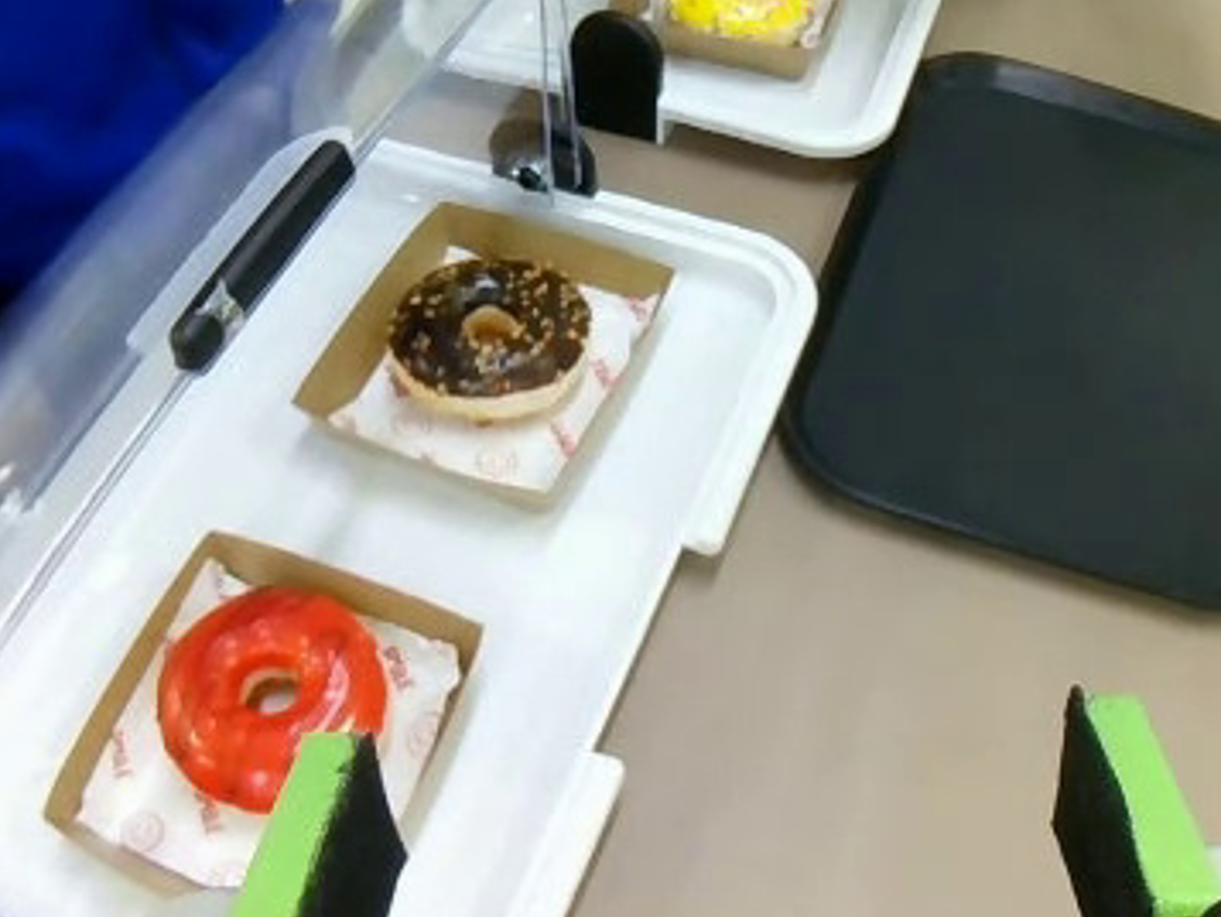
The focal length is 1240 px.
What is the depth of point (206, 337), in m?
0.35
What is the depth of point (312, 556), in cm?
52.1
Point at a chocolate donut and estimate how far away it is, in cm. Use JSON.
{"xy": [487, 340], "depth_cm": 56.9}
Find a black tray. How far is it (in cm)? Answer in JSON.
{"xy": [1065, 347], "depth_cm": 60.2}
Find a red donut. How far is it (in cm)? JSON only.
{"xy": [275, 638], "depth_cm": 46.2}
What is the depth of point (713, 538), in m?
0.51
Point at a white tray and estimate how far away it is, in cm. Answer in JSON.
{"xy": [566, 579], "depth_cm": 51.7}
